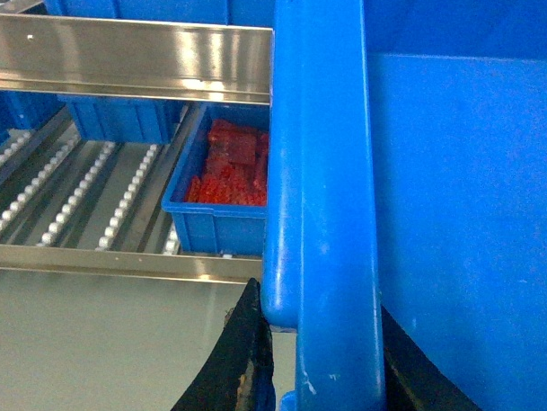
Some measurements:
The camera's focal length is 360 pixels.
[INFO] smaller blue box in view: yes
[INFO] roller shelf (x, y): (72, 199)
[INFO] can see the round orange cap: no
[INFO] can see the steel shelf rail: yes
